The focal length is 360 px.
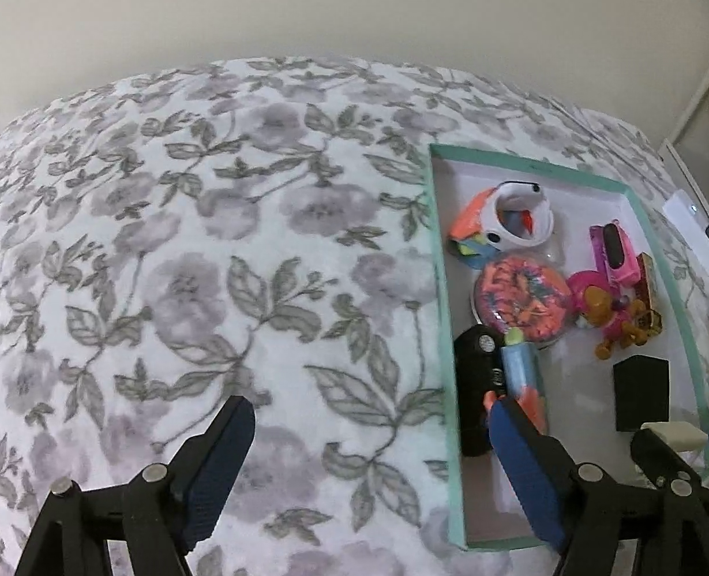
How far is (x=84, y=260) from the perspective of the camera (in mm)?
249

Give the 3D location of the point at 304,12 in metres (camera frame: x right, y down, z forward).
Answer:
(-0.075, -0.389, 0.385)

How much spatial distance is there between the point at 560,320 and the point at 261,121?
335mm

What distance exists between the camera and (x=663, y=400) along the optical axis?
0.171 meters

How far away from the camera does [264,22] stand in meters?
0.398

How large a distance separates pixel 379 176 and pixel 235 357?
19.1cm

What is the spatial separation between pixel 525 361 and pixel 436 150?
0.640ft

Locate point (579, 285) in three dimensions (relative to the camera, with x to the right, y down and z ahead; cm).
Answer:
(15.5, -0.3, 21.0)

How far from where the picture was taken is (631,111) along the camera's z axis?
16.14 inches

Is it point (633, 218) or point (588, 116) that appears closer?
point (633, 218)

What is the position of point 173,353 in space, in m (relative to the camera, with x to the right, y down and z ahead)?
(-0.122, 0.042, 0.213)

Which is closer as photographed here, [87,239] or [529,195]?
[529,195]

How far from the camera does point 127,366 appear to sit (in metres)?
0.206

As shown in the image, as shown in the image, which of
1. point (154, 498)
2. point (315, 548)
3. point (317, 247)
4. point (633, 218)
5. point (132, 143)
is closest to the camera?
point (154, 498)

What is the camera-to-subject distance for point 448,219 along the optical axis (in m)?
0.273

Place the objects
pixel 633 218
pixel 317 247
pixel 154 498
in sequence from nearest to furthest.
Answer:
pixel 154 498
pixel 317 247
pixel 633 218

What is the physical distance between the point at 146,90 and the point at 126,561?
556 mm

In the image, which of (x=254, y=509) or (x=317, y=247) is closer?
(x=254, y=509)

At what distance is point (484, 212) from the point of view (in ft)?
0.762

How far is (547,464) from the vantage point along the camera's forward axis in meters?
0.070

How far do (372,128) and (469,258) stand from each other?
7.09 inches

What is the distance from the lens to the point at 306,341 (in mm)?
221

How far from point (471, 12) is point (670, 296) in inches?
16.84
